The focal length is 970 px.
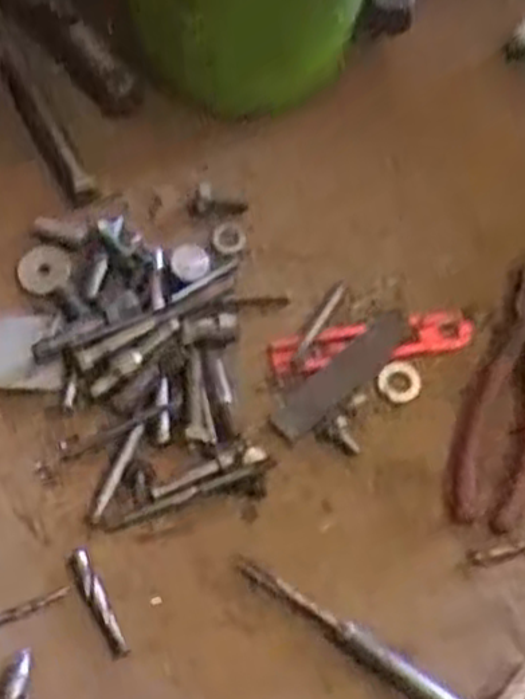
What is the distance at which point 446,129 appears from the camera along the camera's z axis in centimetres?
64.7

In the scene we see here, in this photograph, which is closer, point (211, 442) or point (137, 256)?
point (211, 442)

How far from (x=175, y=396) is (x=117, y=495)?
0.06 metres

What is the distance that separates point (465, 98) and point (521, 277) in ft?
0.46

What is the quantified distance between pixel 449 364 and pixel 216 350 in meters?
0.13

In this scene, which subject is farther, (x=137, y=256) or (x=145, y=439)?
(x=137, y=256)

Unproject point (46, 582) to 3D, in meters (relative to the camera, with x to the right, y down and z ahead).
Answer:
(-0.110, 0.118, 0.474)

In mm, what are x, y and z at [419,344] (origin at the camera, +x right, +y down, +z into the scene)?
(85, -1, 553)

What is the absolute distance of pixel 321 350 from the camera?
0.55 m

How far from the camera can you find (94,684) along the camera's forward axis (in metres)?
0.45

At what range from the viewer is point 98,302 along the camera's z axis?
550 mm

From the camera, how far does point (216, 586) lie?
484mm

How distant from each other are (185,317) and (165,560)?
134 mm

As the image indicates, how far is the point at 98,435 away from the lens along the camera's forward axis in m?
0.52

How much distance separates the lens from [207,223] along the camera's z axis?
588mm

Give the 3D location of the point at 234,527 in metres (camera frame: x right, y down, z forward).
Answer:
(-0.014, 0.093, 0.497)

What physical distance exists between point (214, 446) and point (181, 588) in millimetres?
77

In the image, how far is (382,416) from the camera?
0.53 m

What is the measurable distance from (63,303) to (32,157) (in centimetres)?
11.4

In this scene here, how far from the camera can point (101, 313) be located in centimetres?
54.4
